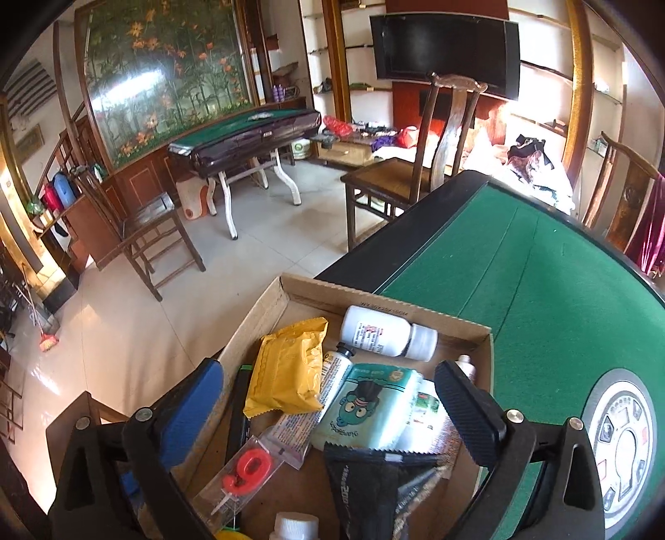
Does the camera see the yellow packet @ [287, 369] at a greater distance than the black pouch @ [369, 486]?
Yes
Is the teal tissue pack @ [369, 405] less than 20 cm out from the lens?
Yes
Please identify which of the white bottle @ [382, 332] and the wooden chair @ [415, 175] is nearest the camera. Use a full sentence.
Between the white bottle @ [382, 332] and the wooden chair @ [415, 175], the one that comes first in depth is the white bottle.
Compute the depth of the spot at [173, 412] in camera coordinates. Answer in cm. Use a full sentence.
From where the picture was taken, the spot at [173, 412] is about 6.2 cm away.
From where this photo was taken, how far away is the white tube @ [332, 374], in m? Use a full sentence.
The camera sees the white tube @ [332, 374] at a depth of 0.180 m.
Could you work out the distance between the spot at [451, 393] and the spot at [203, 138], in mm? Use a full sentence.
distance from the spot at [451, 393] to the spot at [203, 138] is roughly 1652 mm
